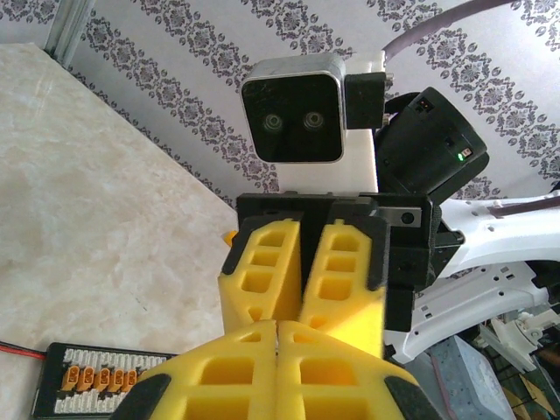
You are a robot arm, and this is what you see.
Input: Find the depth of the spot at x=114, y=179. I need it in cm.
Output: 55.5 centimetres.
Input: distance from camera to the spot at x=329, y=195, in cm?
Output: 16.8 centimetres.
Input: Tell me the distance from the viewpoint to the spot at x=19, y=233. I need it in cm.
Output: 39.6 centimetres.
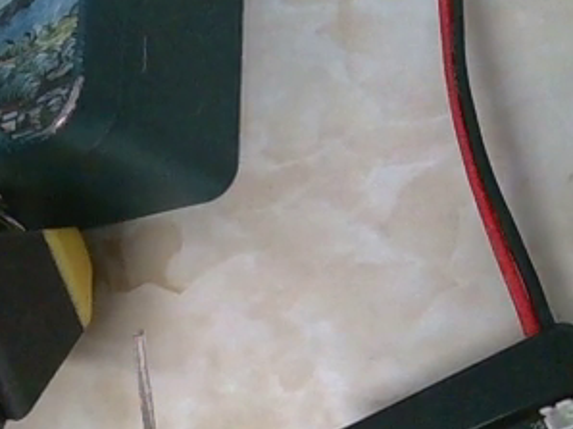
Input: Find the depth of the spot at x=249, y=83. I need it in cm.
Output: 26.5 centimetres.
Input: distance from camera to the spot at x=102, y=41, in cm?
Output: 20.7 centimetres.
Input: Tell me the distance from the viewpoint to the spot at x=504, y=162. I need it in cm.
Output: 20.9 centimetres.
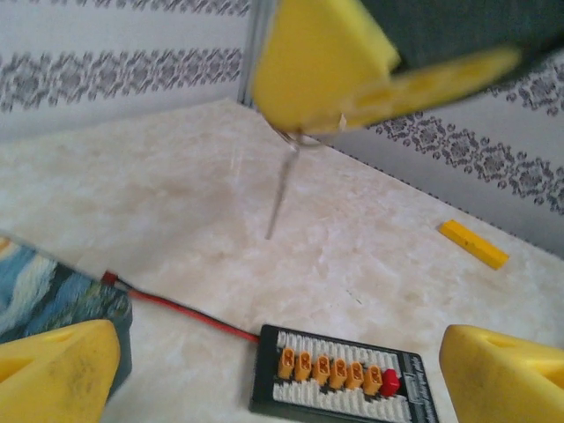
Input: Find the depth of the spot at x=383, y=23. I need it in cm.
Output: 7.0 centimetres.
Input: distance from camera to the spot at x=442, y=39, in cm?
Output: 6.9 centimetres.
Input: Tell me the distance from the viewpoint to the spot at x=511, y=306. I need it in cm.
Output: 40.6 centimetres.
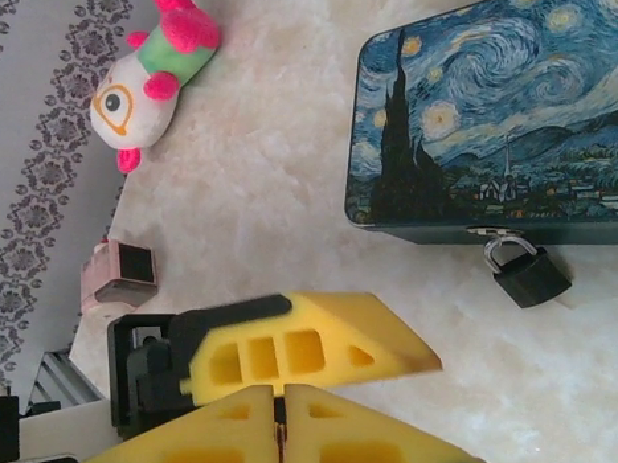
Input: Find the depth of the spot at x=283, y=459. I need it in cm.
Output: 6.7 centimetres.
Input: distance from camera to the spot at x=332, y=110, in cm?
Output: 45.2 centimetres.
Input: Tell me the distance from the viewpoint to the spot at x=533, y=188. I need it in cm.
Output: 25.8 centimetres.
